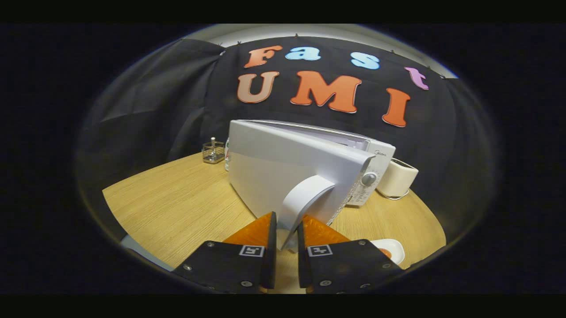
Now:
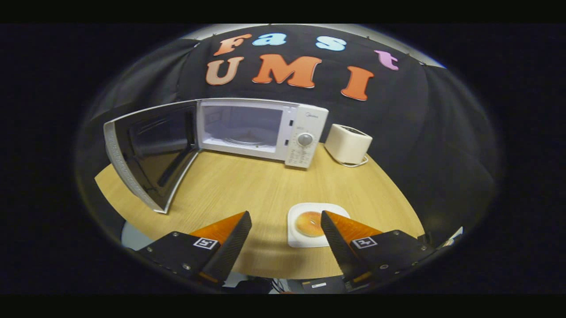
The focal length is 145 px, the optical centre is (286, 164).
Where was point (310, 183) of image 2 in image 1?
[368, 222]
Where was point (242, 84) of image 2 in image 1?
[278, 103]
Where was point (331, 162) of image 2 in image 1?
[377, 196]
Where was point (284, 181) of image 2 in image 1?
[344, 223]
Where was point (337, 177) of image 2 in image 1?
[389, 214]
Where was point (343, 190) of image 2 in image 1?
[396, 227]
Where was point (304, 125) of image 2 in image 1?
[369, 161]
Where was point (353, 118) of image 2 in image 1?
hidden
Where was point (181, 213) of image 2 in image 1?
hidden
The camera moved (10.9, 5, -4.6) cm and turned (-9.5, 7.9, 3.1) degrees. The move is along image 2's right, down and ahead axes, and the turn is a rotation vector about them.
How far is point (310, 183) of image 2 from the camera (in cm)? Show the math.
Match in image 1: (368, 222)
Lens distortion: too large to triangulate
Depth by eye ≈ 40.4 cm
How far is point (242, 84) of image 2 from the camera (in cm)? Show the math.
Match in image 1: (278, 103)
Lens distortion: too large to triangulate
Depth by eye ≈ 74.9 cm
